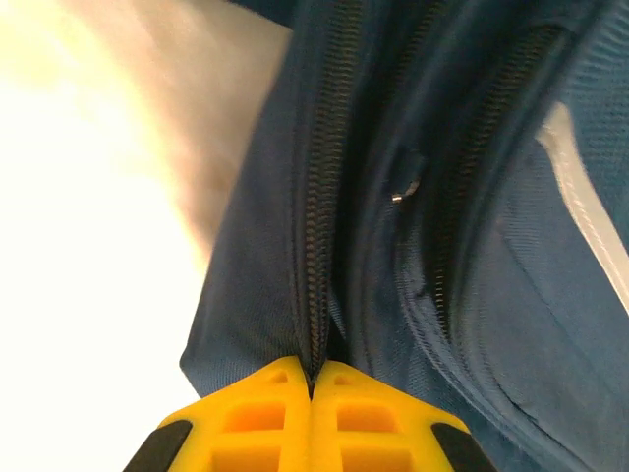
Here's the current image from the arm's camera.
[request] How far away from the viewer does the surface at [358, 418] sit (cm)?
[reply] 7 cm
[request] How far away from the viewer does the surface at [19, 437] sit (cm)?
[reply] 16 cm
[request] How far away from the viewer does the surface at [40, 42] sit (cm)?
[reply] 12 cm
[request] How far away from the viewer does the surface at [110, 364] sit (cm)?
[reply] 17 cm
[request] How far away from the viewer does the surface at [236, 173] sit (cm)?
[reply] 17 cm
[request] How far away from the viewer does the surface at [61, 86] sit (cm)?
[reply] 13 cm
